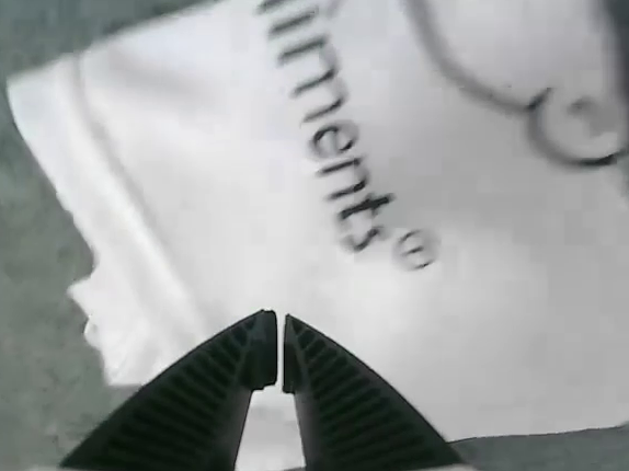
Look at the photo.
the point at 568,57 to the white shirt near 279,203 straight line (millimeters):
95
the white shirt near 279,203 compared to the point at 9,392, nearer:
white shirt near 279,203
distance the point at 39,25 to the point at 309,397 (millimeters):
128
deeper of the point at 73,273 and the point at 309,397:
point at 73,273
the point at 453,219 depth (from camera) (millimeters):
164
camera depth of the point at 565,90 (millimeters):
147
